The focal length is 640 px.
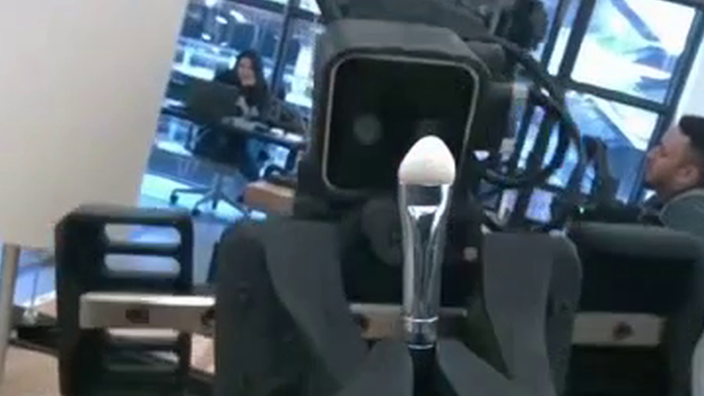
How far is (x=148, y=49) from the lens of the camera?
1.359 ft

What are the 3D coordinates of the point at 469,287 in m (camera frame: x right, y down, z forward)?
(0.033, 0.025, 0.174)

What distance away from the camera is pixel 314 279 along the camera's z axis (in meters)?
0.166

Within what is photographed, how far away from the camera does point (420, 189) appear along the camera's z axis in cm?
10.3

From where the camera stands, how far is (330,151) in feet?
0.634

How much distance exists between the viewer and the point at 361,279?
0.179 meters

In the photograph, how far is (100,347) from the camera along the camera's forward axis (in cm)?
18.2

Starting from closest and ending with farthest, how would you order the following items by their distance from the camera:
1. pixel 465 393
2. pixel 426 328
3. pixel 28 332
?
pixel 465 393 < pixel 426 328 < pixel 28 332

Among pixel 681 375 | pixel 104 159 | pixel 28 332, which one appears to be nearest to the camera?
pixel 681 375

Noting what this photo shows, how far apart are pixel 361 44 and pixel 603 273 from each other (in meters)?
0.098

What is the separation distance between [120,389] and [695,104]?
4.458 m

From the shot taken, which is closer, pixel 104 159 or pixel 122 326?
pixel 122 326

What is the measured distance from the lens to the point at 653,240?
0.630 feet

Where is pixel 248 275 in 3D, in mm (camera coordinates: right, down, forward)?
(-27, 21, 168)

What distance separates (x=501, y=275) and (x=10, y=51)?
1.073 ft

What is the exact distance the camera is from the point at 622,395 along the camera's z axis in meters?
0.189

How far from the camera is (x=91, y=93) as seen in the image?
394mm

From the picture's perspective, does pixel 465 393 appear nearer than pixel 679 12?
Yes

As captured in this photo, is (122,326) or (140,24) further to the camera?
(140,24)

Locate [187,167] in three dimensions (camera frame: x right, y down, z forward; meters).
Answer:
(-1.067, -0.187, 4.190)

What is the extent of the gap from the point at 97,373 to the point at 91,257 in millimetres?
33

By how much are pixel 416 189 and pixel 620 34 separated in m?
4.591

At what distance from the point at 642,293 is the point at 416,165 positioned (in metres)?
0.122
